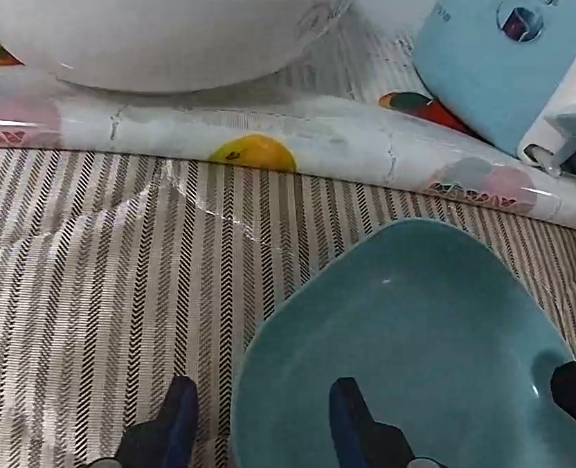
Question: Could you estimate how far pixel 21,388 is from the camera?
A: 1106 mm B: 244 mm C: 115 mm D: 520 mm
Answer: C

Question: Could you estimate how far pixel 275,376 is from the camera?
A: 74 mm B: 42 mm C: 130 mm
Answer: C

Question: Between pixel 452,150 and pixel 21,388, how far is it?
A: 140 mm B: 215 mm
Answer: B

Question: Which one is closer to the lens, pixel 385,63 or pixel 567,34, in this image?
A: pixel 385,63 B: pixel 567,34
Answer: B

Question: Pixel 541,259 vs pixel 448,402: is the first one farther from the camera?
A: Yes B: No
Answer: A

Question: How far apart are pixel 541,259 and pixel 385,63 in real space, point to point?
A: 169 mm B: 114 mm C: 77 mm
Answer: A

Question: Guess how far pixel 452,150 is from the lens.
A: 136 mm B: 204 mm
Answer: B

